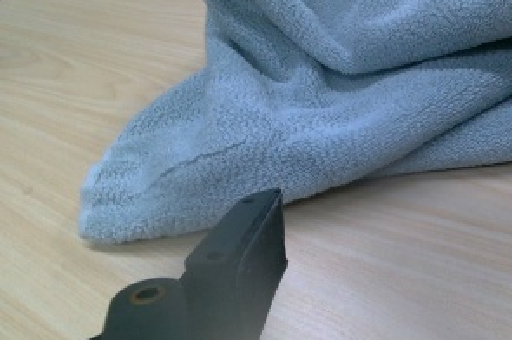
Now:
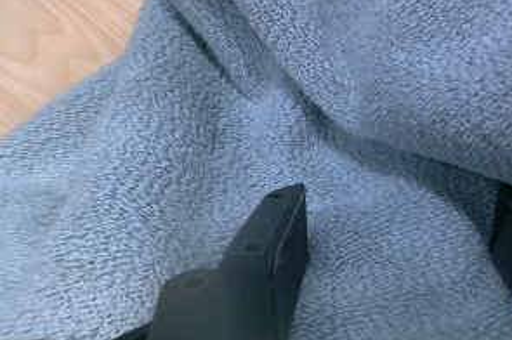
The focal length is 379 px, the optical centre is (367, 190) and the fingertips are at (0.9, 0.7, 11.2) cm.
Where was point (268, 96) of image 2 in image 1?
[294, 79]
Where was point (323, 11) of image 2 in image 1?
[324, 14]
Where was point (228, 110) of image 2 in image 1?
[272, 94]
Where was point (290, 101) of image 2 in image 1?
[309, 70]
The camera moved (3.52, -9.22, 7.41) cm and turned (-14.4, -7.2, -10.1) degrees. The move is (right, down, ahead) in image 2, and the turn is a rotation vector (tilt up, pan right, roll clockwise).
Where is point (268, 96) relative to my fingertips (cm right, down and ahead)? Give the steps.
Same point in image 1: (294, 79)
Lens distortion: small
Without the rotation = (294, 79) rotated by (14.4, 7.2, 10.1) degrees = (368, -41)
Parallax in y = -41 - 96 = -137 px
Pixels from centre = -41 - 190 = -231 px
Depth = (focal length * move down - pixels from centre * move ahead) / parallax = (379 * (-9.22) - (-231) * 7.41) / (-137) = (-3494.38 - (-1711.71)) / (-137) = -1782.67 / (-137) = 13.0 cm
Right of the camera = (x - centre x) * depth / focal length = (268 - 367) * 13.0 / 379 = -3.4 cm
Down from the camera = (y - centre y) * depth / focal length = (96 - 190) * 13.0 / 379 = -3.2 cm
Offset = (right, down, depth) - fingertips = (-3.4, -3.2, 13.0) - (0.9, 0.7, 11.2) = (-4.3, -3.9, 1.8) cm
Would closing now pinch that exact spot? no
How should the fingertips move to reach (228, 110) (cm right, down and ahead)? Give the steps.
Same point in image 1: (272, 94)
Lens distortion: small
Without the rotation = (272, 94) rotated by (14.4, 7.2, 10.1) degrees = (342, -26)
Parallax in y = -26 - 110 = -136 px
Pixels from centre = -26 - 190 = -216 px
Depth = (focal length * move down - pixels from centre * move ahead) / parallax = (379 * (-9.22) - (-216) * 7.41) / (-136) = (-3494.38 - (-1600.56)) / (-136) = -1893.82 / (-136) = 13.9 cm
Right of the camera = (x - centre x) * depth / focal length = (228 - 367) * 13.9 / 379 = -5.1 cm
Down from the camera = (y - centre y) * depth / focal length = (110 - 190) * 13.9 / 379 = -2.9 cm
Offset = (right, down, depth) - fingertips = (-5.1, -2.9, 13.9) - (0.9, 0.7, 11.2) = (-6.0, -3.6, 2.7) cm
Would closing now pinch that exact spot? no
